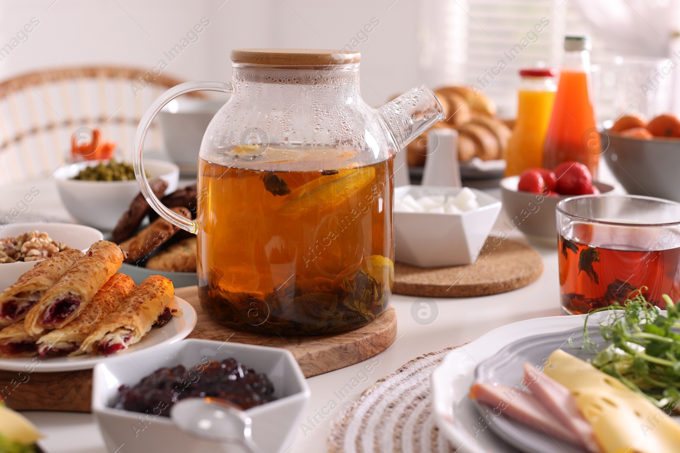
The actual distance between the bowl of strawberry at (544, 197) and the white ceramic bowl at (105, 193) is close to 42.2 cm.
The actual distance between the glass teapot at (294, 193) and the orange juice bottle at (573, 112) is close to 47.5 cm.
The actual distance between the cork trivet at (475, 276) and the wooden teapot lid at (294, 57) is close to 27.6 cm.
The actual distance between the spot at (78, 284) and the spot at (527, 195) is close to 45.3 cm.
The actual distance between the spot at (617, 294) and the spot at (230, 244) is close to 29.5 cm.
